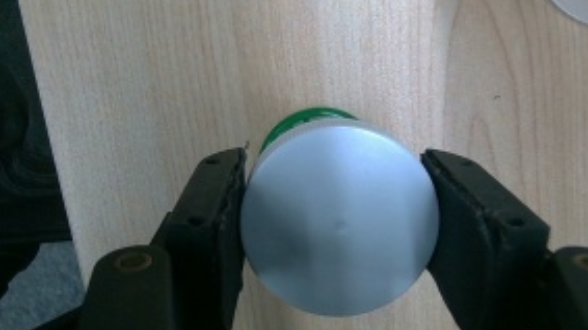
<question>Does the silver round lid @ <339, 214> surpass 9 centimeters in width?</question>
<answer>no</answer>
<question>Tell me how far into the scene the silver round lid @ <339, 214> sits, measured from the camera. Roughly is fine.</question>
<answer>Close to 8 centimeters.</answer>
